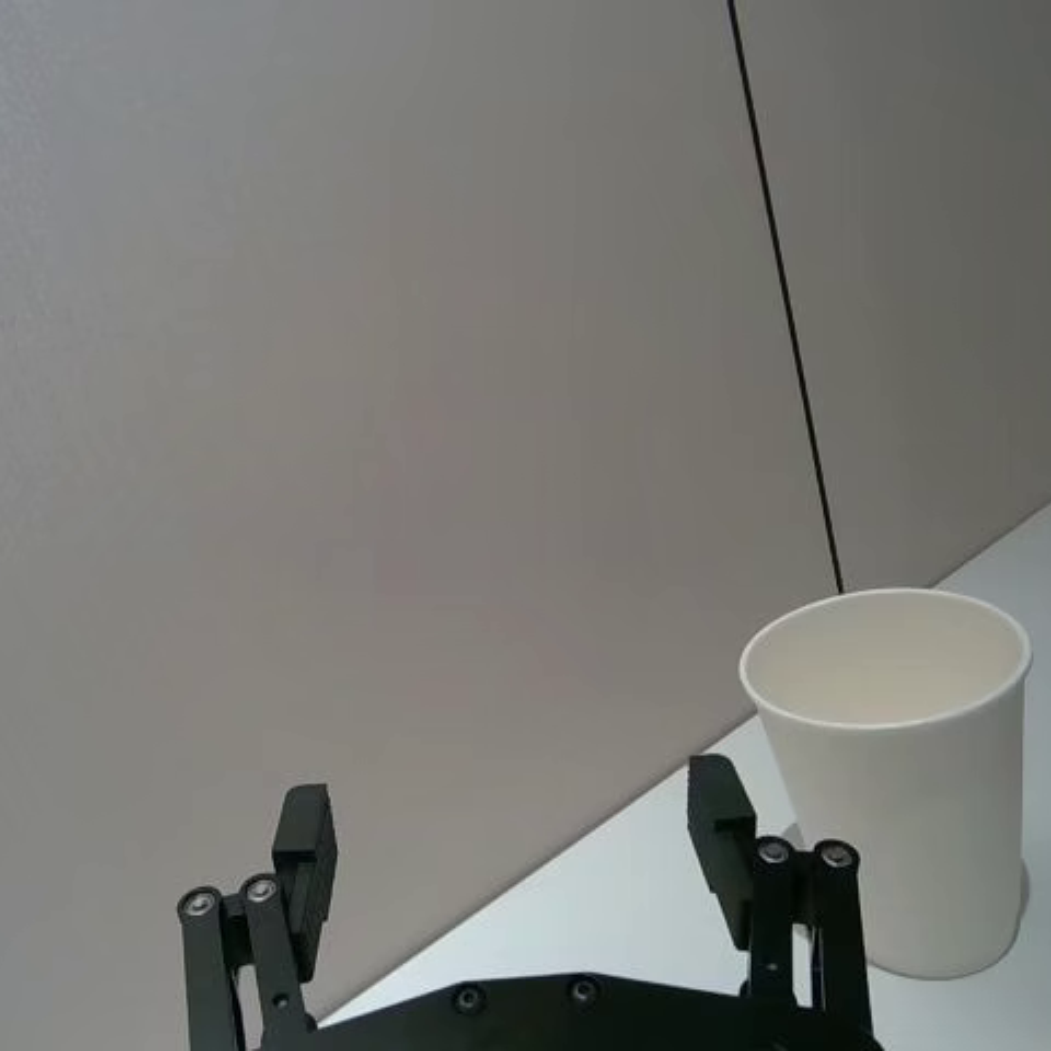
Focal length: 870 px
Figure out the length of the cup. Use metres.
0.134 m end to end.

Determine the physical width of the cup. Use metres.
Around 0.074 m, I'd say.

